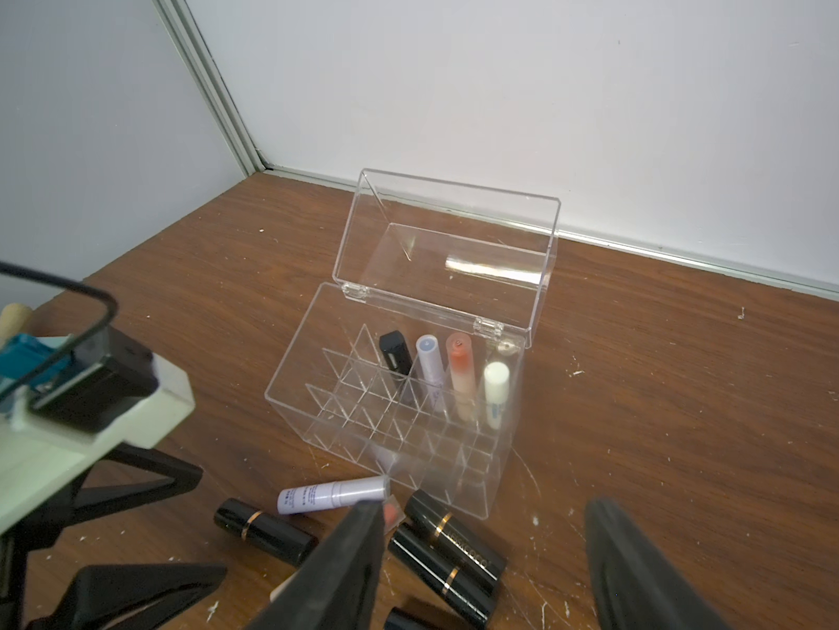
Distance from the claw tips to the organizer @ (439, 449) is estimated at 223mm.
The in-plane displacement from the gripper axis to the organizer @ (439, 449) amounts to 26mm to the left and 149mm down.
